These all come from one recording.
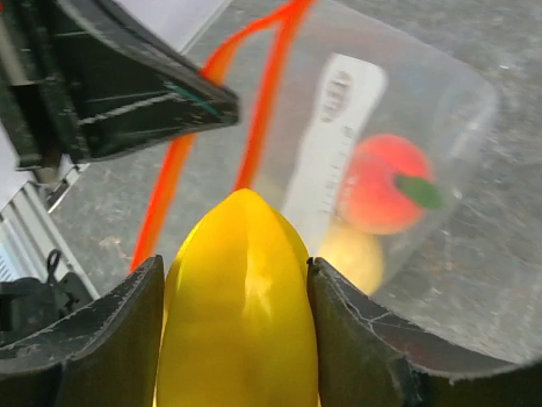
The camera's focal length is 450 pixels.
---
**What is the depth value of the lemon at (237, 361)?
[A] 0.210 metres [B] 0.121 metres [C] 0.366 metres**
B

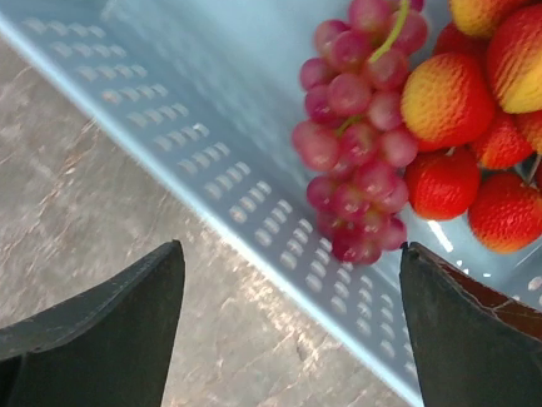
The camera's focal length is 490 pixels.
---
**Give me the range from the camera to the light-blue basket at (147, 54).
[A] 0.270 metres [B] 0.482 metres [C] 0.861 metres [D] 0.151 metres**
A

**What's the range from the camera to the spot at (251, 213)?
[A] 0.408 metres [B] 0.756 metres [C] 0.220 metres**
C

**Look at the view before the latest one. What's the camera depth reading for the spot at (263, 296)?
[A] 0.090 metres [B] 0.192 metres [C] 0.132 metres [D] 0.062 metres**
C

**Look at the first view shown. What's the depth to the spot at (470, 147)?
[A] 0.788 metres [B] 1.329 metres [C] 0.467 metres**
C

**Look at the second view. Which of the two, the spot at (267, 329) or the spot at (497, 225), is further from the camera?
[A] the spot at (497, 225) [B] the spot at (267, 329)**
B

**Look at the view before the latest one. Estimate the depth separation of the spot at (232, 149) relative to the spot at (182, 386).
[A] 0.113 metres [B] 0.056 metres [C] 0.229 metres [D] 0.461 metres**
D

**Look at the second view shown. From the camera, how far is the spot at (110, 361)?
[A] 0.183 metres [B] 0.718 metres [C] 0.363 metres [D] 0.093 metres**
D

